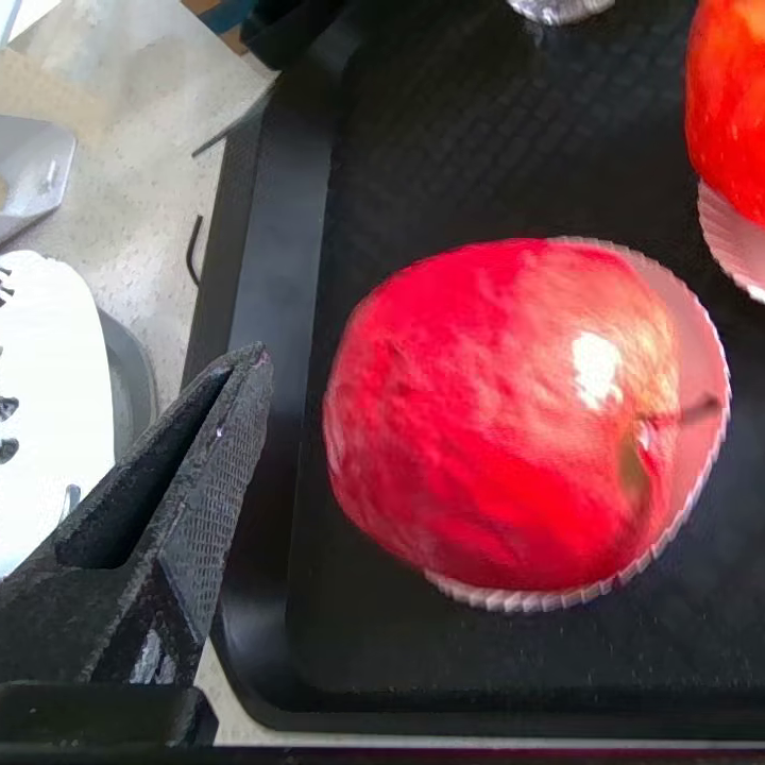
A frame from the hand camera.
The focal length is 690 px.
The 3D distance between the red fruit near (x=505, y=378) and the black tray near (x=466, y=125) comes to 18 centimeters.
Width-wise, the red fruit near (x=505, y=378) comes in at 7 centimeters.
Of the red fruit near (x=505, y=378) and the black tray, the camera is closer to the red fruit.
